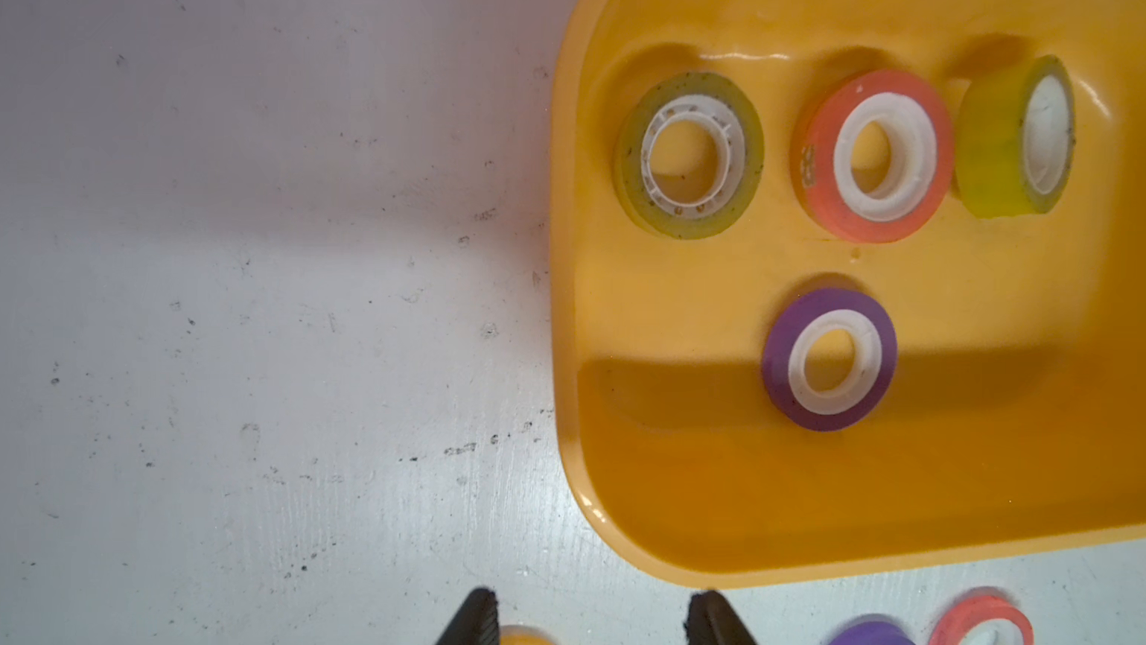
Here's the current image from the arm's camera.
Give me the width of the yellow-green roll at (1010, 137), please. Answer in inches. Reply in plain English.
The width across the yellow-green roll at (1010, 137) works out to 1.6 in.
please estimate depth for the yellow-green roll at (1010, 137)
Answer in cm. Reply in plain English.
The camera is separated from the yellow-green roll at (1010, 137) by 17.2 cm.
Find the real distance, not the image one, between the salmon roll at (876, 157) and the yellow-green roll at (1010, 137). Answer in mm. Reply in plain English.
The actual distance between the salmon roll at (876, 157) and the yellow-green roll at (1010, 137) is close to 41 mm.
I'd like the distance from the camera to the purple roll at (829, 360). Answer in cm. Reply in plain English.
From the viewpoint of this photo, the purple roll at (829, 360) is 20.1 cm away.
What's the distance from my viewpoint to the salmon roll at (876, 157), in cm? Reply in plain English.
The salmon roll at (876, 157) lies at roughly 18.5 cm from the camera.
